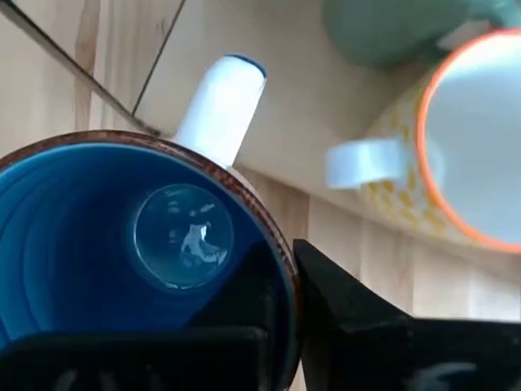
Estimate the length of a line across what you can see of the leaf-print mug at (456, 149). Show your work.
True size ~ 7.5 cm
Opposite edges: (456, 50), (456, 242)
Size in the image = 242 - 50 = 192 px
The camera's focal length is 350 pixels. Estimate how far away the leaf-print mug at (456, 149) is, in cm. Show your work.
Distance from the camera = focal length * true size / size in the image = 350 * 7.5 / 192 = 13.7 cm
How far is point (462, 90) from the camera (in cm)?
13.8
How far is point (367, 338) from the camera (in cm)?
4.9
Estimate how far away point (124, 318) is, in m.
0.125
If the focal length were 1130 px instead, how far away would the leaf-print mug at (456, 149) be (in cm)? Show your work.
Distance from the camera = focal length * true size / size in the image = 1130 * 7.5 / 192 = 44.1 cm
